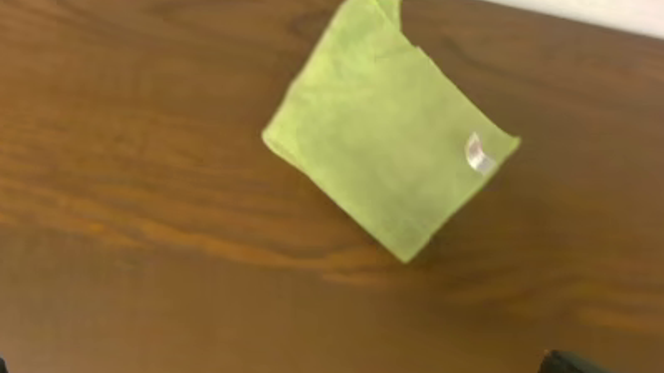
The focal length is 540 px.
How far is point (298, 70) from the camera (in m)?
0.531
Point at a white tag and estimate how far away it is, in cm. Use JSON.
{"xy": [481, 164], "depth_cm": 50.8}
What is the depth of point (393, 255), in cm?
46.8
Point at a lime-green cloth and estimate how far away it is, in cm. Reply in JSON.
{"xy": [375, 129], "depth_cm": 50.0}
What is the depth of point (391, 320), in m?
0.446
